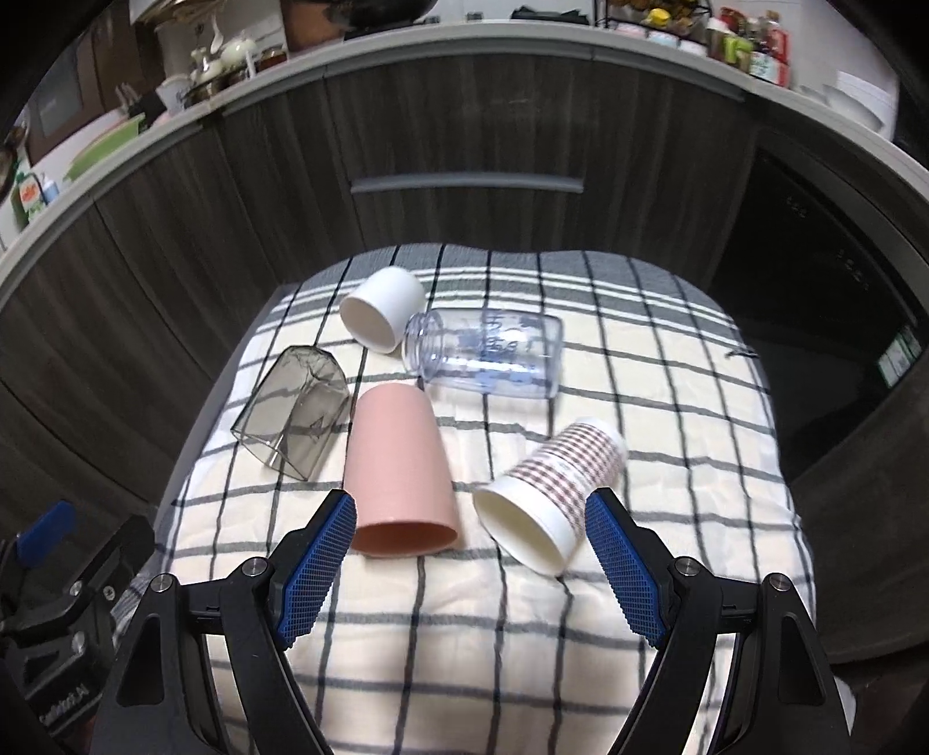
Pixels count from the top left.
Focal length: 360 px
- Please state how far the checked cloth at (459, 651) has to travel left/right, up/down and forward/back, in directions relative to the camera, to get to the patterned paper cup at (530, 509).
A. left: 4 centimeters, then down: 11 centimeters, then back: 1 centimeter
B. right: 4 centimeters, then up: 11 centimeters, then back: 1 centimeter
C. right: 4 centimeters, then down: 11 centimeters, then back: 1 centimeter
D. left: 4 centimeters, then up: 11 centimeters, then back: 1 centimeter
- B. right: 4 centimeters, then up: 11 centimeters, then back: 1 centimeter
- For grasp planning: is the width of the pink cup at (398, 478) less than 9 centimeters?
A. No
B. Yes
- B. Yes
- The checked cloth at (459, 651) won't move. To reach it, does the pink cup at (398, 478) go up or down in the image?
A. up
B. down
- B. down
